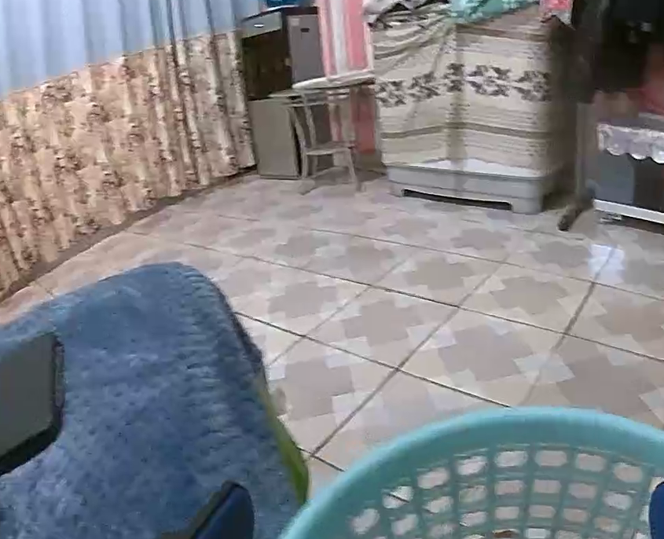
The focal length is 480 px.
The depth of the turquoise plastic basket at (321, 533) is 8 inches.
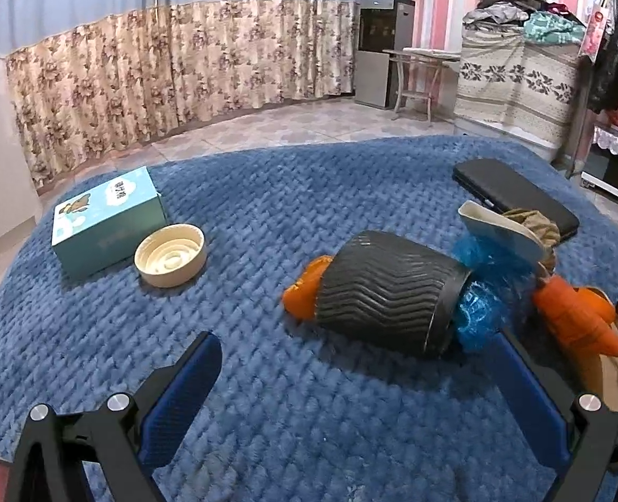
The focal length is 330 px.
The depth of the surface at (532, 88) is 56 inches.
